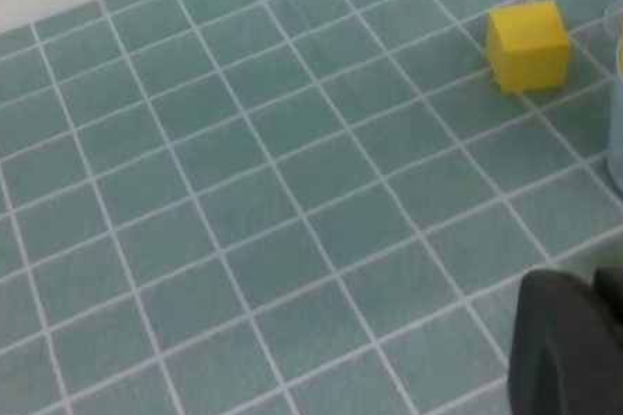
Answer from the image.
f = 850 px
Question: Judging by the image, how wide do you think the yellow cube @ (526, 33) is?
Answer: About 5 cm.

